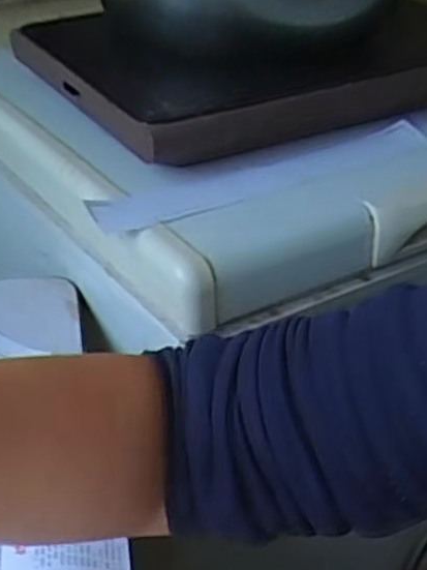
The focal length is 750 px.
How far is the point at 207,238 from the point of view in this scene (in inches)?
21.80

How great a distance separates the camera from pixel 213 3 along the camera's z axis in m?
0.627

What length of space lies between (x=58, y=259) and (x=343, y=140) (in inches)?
10.64

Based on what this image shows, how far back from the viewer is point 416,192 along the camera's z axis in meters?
0.632

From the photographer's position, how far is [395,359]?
0.962 ft

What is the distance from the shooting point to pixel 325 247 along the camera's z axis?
59.6 centimetres

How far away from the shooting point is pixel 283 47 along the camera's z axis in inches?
27.83

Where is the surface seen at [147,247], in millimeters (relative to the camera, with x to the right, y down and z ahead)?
(-49, -26, 551)

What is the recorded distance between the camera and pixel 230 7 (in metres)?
0.631

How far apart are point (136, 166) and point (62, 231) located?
3.97 inches

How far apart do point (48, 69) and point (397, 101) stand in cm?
31.0

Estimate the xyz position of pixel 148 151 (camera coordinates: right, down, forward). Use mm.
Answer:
(-52, -100, 596)

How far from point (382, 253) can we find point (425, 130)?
16.0cm

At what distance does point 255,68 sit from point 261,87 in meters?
0.026

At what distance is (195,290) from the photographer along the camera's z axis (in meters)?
0.524

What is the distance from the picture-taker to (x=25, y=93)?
71.5 cm

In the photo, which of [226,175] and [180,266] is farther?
[226,175]

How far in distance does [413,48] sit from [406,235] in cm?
26.9

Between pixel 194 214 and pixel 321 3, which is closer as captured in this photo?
pixel 194 214

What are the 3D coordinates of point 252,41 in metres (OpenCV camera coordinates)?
(0.029, -0.198, 0.677)
